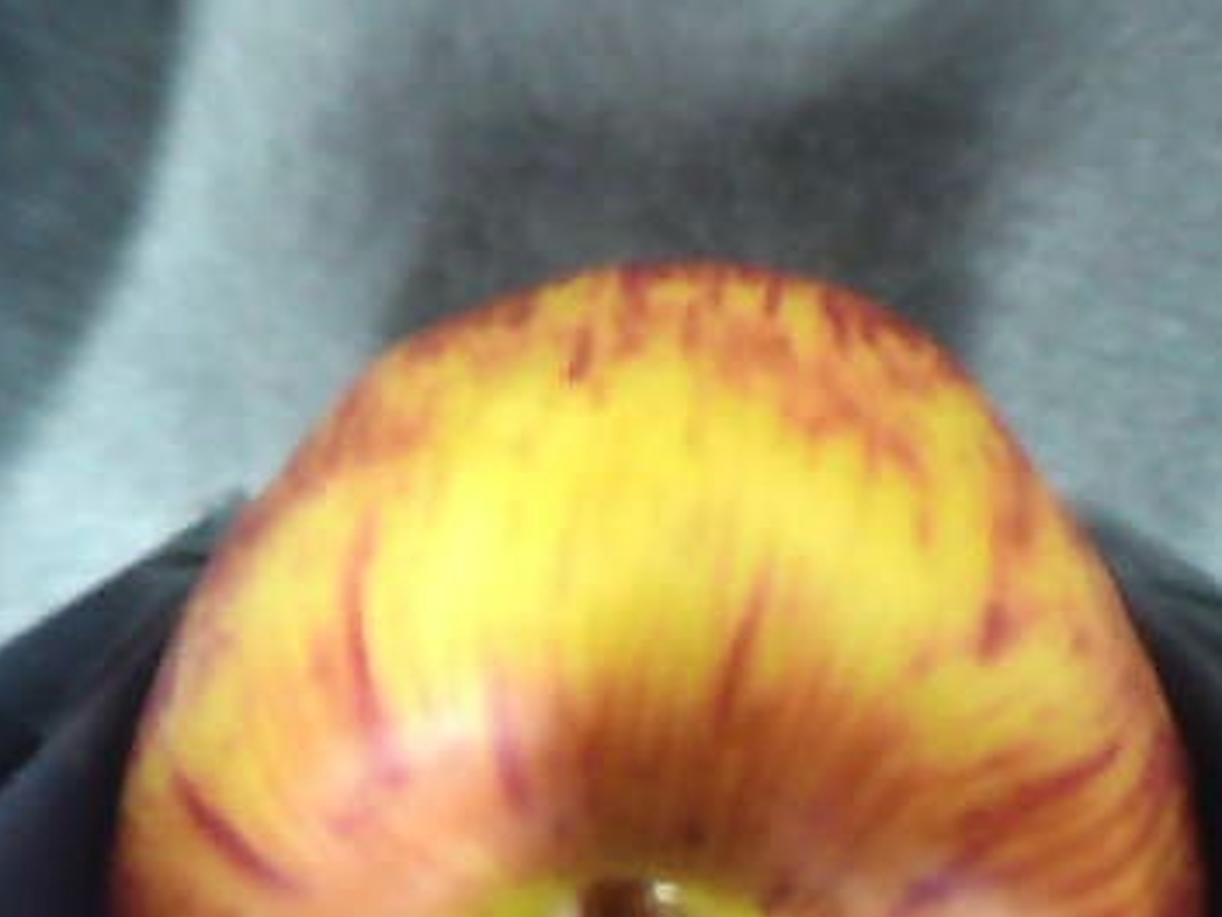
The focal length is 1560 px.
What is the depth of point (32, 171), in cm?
14.5
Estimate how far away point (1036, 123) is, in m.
0.144
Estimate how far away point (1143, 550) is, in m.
0.122
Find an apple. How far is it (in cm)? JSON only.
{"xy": [668, 616], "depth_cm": 7.8}
